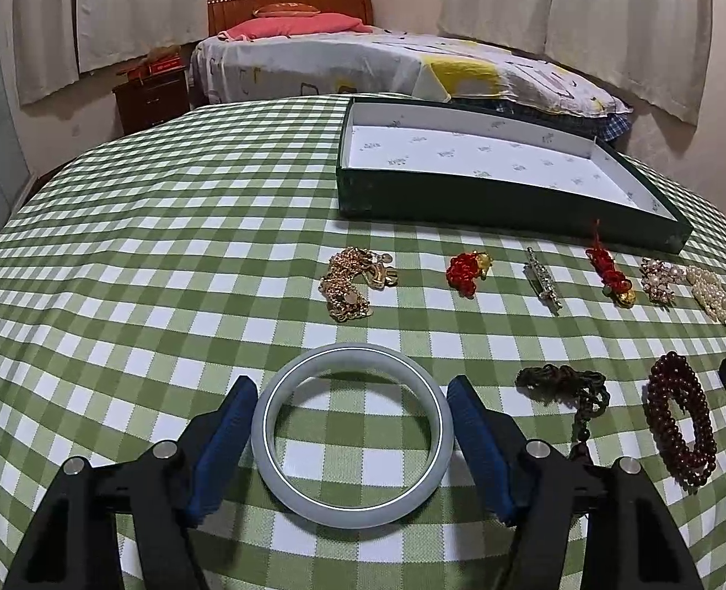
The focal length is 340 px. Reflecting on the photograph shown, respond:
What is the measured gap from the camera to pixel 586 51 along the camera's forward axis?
1.083 meters

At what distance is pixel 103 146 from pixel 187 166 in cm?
25.7

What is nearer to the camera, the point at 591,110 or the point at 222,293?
the point at 222,293

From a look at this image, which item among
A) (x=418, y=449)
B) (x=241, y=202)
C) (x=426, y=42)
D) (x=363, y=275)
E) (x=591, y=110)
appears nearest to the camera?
(x=418, y=449)

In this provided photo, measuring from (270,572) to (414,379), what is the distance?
0.089 metres

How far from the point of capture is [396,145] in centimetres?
31.5

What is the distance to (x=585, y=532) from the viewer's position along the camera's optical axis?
0.086m

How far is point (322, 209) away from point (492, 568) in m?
0.223

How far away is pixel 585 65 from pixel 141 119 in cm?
247.4

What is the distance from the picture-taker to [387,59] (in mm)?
562

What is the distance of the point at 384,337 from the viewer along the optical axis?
0.153 meters

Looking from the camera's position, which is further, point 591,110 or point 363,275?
point 591,110

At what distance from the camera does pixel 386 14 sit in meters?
2.068

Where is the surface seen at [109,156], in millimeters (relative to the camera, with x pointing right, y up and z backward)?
(-346, 192, -342)

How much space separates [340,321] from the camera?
159 mm

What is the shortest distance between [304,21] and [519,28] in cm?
128.9

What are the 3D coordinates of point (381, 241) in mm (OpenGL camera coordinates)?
(11, 32, -204)

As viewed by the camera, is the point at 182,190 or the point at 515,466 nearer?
the point at 515,466

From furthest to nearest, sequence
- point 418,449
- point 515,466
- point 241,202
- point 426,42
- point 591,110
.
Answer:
point 426,42 → point 591,110 → point 241,202 → point 418,449 → point 515,466

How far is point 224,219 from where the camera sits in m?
0.218

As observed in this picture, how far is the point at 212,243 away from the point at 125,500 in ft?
0.557

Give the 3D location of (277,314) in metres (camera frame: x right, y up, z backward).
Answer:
(-0.041, -0.009, -0.160)

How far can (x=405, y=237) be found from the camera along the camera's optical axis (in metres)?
0.208
